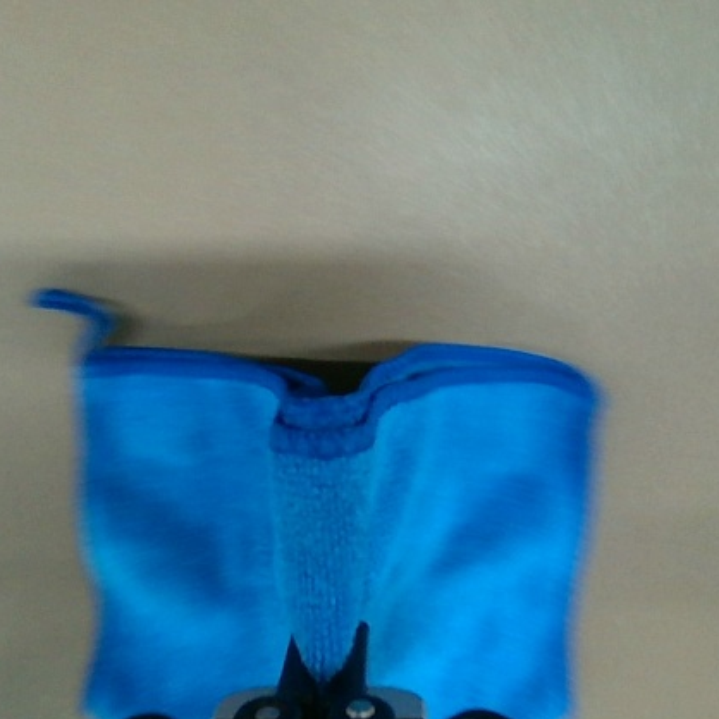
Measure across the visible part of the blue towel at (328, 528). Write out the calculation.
Actual span ≈ 15.3 cm
Edges: (80, 507), (581, 550)
Span in the image = √((581 − 80)² + (550 − 507)²) = 503 px
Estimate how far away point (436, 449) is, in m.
0.186
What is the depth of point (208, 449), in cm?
18.8
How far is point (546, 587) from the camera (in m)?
0.207
